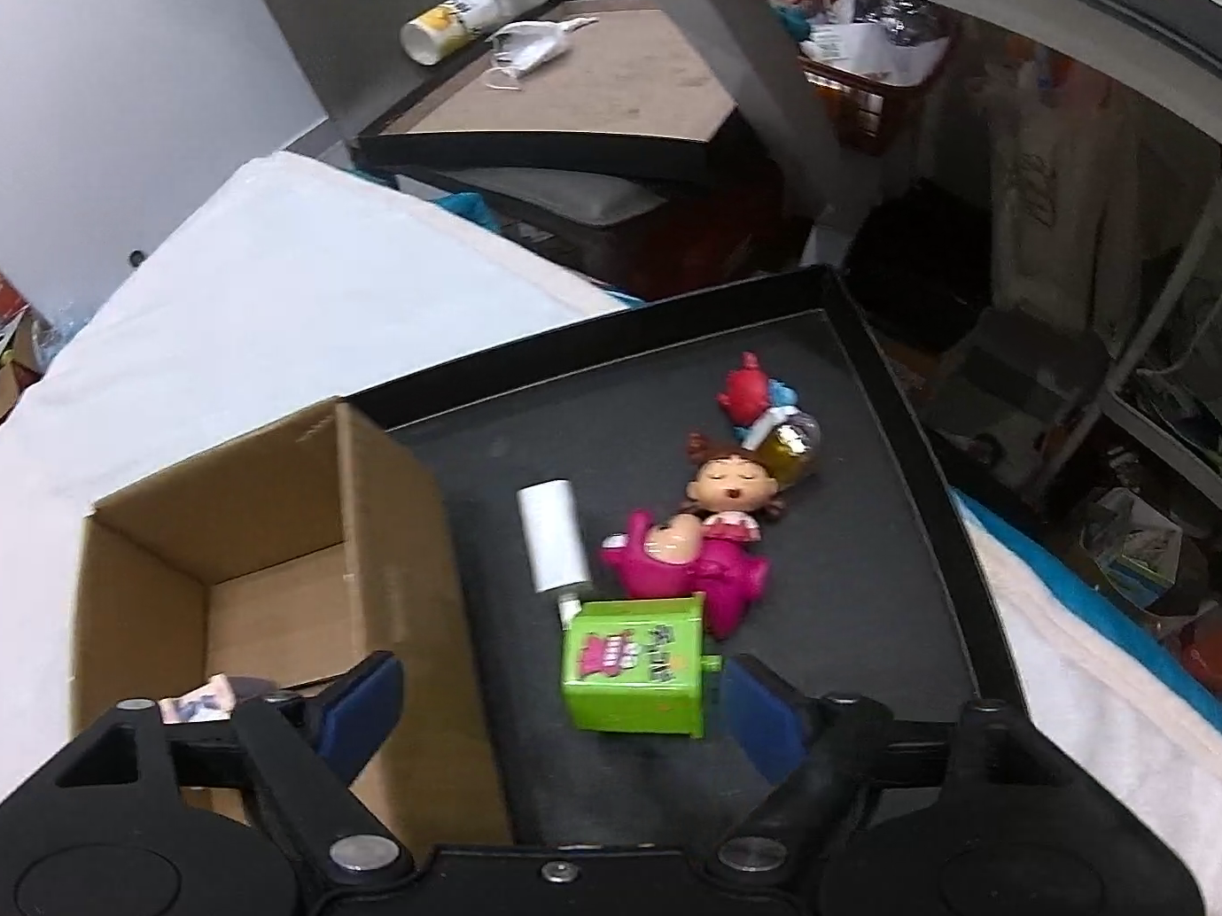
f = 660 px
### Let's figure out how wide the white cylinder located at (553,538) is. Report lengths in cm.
2.2cm

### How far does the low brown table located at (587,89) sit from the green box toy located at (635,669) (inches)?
20.8in

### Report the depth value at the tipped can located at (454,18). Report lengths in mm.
563mm

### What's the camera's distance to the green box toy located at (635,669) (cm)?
21.8cm

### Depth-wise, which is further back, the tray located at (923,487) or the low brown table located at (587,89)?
The low brown table

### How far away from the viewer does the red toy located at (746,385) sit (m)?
0.278m

